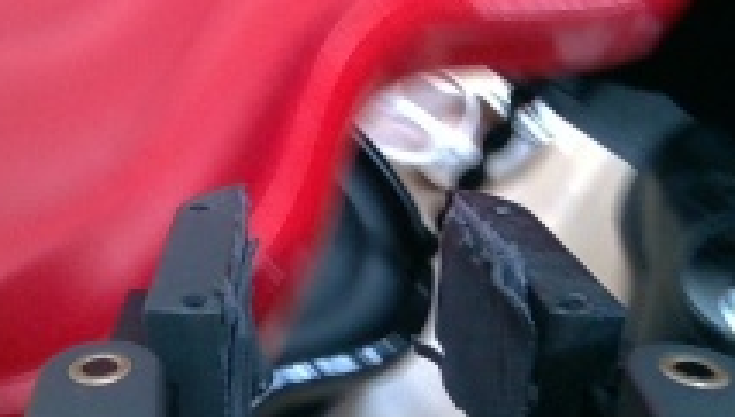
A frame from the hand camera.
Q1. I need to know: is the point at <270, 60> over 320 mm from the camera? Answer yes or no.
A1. no

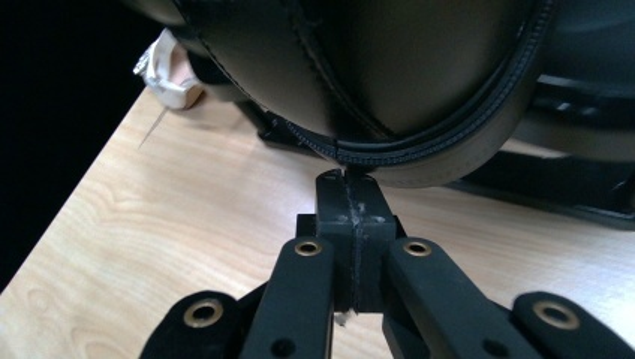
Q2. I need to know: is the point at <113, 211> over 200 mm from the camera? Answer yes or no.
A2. yes

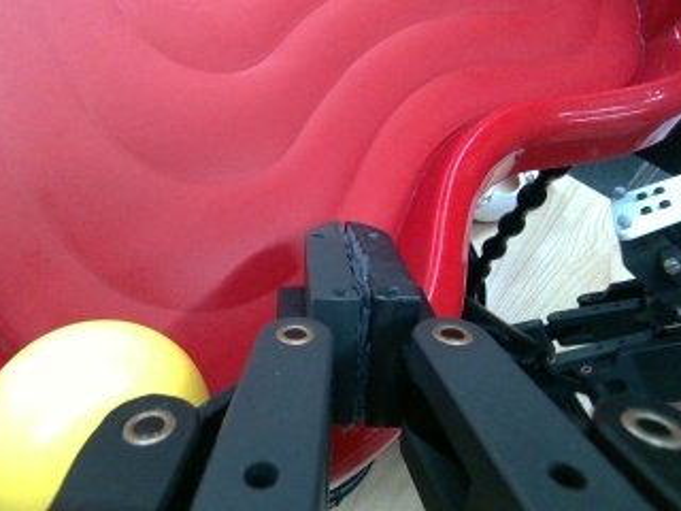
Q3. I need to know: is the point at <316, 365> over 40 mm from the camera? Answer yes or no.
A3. yes

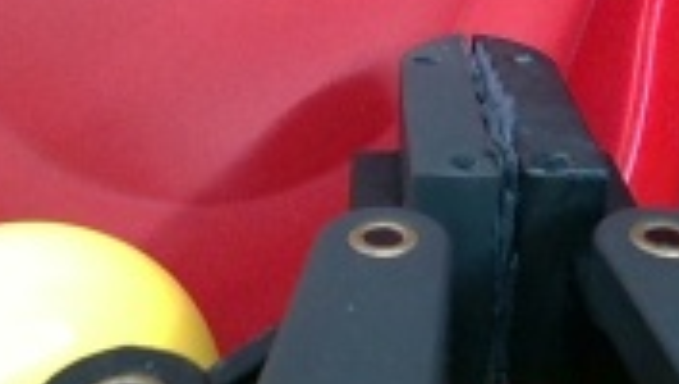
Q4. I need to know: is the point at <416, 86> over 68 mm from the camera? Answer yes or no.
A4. yes

